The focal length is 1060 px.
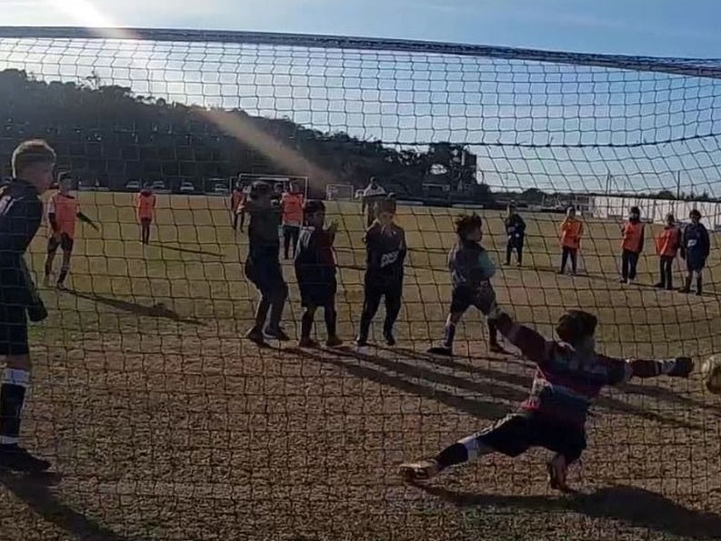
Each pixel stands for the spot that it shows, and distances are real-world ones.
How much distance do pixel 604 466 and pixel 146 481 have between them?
302cm

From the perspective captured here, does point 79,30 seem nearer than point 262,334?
Yes

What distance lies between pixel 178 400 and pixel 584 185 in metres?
3.61

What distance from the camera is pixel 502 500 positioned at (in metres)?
6.29

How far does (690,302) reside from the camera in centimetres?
1935

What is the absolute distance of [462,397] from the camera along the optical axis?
9.43 meters

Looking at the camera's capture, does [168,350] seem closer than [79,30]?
No

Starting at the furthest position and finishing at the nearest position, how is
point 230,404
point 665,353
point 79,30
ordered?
point 665,353 → point 230,404 → point 79,30

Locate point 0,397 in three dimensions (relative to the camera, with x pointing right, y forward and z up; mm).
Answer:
(-2146, 6136, -759)

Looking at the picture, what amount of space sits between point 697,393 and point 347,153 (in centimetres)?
505

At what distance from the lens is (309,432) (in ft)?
25.3

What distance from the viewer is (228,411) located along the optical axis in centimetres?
821

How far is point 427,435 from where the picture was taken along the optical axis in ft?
25.9

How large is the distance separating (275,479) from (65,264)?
9.62 metres

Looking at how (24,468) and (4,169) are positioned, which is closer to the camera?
(24,468)

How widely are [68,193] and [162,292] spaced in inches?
101

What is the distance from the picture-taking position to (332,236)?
11345 millimetres

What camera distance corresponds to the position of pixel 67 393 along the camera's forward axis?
8670mm

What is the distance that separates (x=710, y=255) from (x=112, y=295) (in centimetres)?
1431

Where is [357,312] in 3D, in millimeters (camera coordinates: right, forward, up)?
(-48, 15149, -597)

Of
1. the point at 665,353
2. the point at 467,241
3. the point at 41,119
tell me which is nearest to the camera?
the point at 41,119

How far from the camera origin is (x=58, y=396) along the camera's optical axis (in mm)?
8517

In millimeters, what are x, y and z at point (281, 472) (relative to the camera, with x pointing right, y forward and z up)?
(-498, 6625, -1271)
